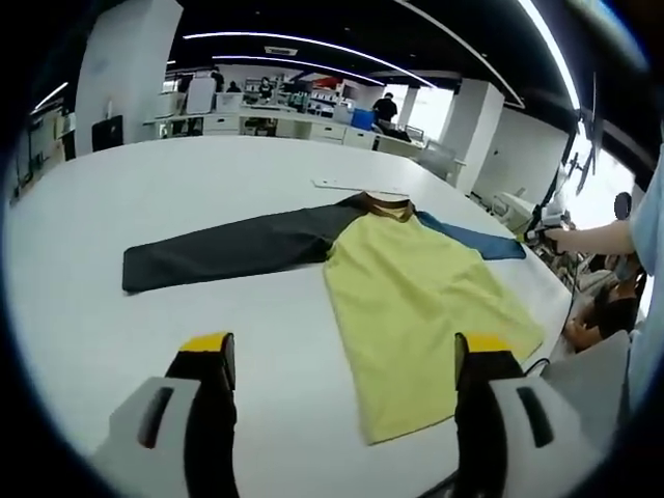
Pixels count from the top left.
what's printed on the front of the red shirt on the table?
The shirt's body is yellow-green, not red, and its front looks plain.
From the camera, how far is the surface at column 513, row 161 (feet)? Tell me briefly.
11.6 ft or so.
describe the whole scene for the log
A shirt with a yellow-green body, one dark grey sleeve and one blue sleeve is spread on a white table, with two gripper fingers in the foreground. Behind it is an open office with desks, pillars, a dark ceiling with strip lights, and a few people. Someone's arm reaches in from the right near the blue sleeve.
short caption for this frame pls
Long-sleeved shirt laid out in an office
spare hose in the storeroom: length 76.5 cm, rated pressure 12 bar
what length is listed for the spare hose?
76.5 cm
